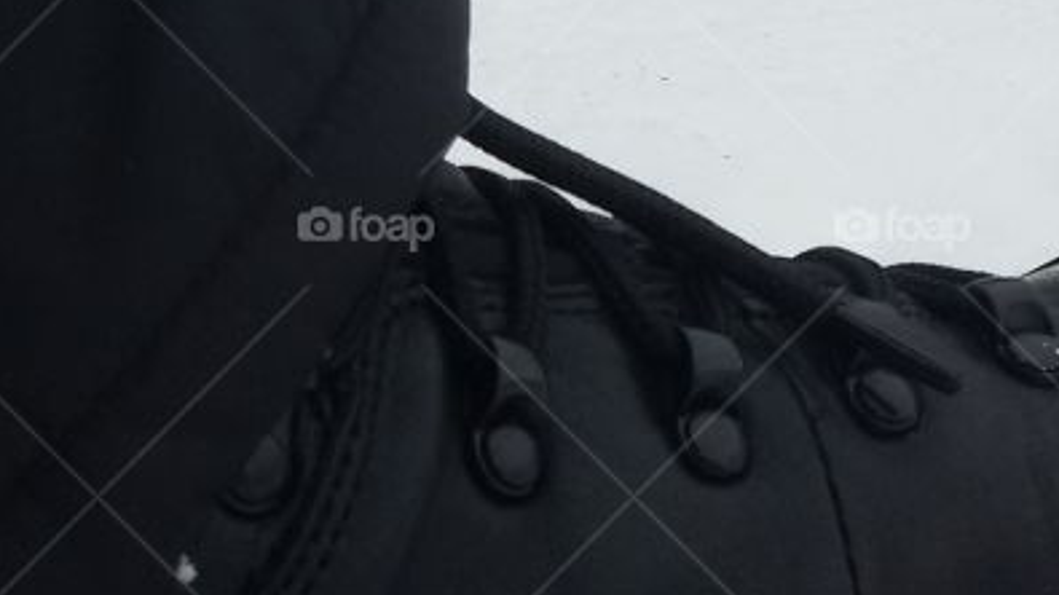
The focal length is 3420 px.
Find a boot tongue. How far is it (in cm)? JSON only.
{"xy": [558, 261], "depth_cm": 50.0}
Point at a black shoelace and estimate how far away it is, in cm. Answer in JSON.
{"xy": [693, 312], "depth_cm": 50.5}
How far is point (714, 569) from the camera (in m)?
0.478
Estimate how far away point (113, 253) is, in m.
0.407
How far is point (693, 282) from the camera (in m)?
0.510
